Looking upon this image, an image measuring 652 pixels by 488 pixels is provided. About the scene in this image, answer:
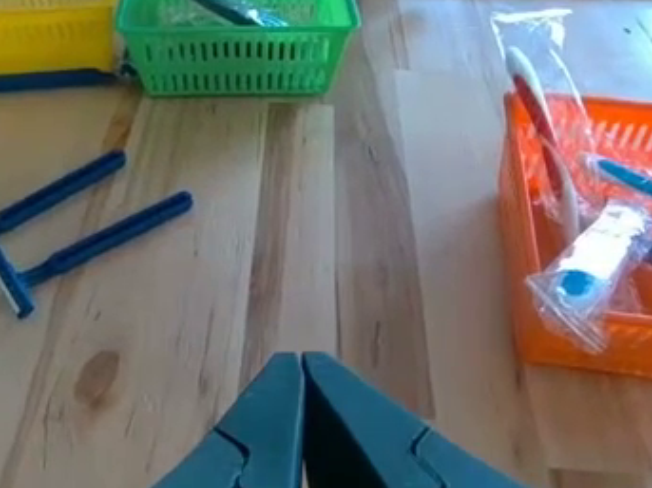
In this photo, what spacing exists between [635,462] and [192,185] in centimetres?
26.2

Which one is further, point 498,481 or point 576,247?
point 576,247

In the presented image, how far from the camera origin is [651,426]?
0.28 meters

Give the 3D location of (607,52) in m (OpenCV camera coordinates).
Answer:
(0.212, -0.146, 0.505)

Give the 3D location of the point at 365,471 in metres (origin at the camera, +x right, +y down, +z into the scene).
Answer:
(0.004, 0.025, 0.067)

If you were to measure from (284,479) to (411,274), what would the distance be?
276 millimetres

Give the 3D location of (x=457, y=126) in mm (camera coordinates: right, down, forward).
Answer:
(85, -78, 424)

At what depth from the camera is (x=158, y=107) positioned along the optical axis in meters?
0.41

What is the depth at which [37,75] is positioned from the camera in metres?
0.41

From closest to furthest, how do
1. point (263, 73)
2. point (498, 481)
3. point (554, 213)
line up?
point (498, 481) → point (554, 213) → point (263, 73)

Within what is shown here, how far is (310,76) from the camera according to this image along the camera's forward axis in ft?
1.38

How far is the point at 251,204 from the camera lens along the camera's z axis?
0.36 meters

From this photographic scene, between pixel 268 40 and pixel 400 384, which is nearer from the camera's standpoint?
pixel 400 384

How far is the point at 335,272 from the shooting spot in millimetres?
328

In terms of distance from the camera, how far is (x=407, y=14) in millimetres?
524

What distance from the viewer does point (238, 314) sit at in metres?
0.30

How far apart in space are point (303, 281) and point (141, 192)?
0.377ft

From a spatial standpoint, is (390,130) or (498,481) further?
(390,130)

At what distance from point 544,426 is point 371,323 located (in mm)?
88

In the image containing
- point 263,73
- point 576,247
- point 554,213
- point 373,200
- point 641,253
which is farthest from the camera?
point 263,73

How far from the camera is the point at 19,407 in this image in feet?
0.84

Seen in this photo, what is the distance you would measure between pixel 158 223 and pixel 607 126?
9.89 inches

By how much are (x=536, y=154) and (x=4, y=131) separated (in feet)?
1.06
